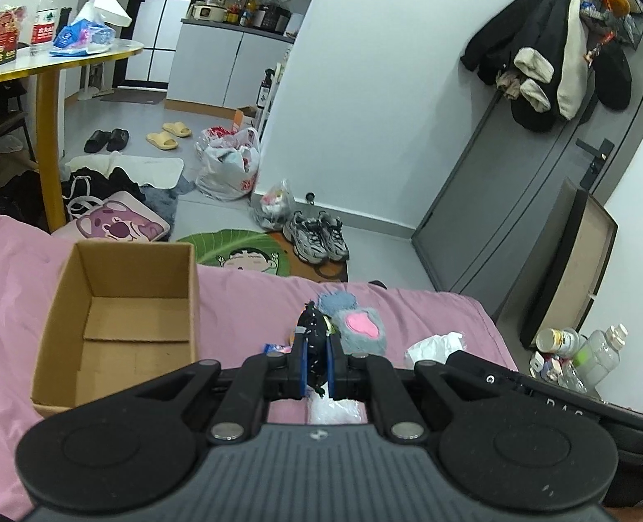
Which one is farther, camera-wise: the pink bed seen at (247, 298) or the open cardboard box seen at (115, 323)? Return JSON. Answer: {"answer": "pink bed"}
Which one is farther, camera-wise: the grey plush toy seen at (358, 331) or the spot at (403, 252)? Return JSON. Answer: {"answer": "spot at (403, 252)"}
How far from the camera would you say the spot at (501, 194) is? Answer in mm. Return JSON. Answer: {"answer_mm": 1116}
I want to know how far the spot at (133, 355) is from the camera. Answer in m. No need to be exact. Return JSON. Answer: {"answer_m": 0.29}
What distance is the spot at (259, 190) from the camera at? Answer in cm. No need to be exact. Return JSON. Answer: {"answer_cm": 134}
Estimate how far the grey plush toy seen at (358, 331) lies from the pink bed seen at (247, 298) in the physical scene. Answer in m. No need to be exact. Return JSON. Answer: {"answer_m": 0.16}
